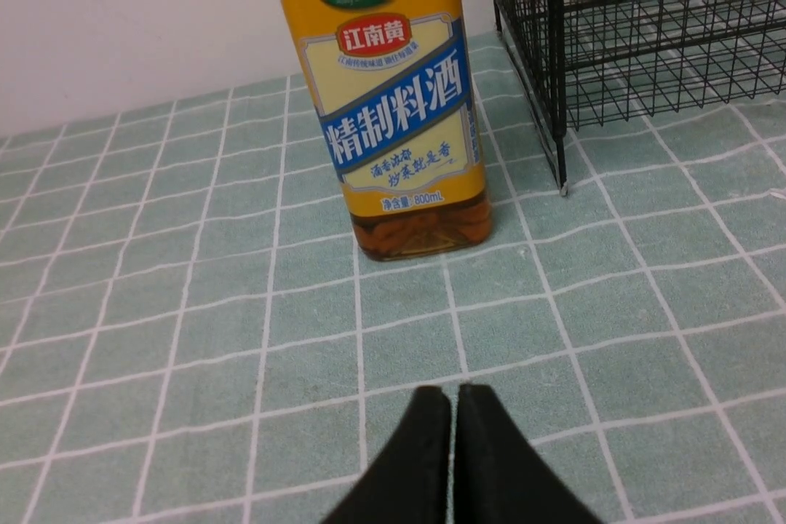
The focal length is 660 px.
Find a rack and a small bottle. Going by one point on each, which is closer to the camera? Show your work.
Rack: pixel (618, 59), depth: about 46.7 cm
Small bottle: pixel (381, 48), depth: about 28.2 cm
Depths: 28.2 < 46.7
Closer: small bottle
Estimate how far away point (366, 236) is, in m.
0.35
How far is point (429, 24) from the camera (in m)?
0.28
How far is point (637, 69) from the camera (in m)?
0.47
